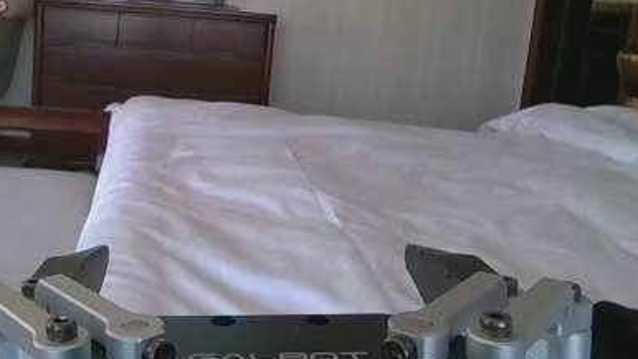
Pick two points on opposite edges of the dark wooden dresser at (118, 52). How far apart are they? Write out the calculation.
Actual span ≈ 113.1 cm
Edge pixels: (35, 52), (271, 52)
Span in the image = 271 − 35 = 236 px
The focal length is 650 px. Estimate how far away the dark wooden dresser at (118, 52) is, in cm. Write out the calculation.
Distance = focal length × actual span / span in the image = 650 × 113.1 / 236 = 311.5 cm
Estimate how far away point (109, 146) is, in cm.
145.7
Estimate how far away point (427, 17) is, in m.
3.700
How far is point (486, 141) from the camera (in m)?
1.550
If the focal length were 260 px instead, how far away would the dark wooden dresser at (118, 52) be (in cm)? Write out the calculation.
Distance = focal length × actual span / span in the image = 260 × 113.1 / 236 = 124.6 cm
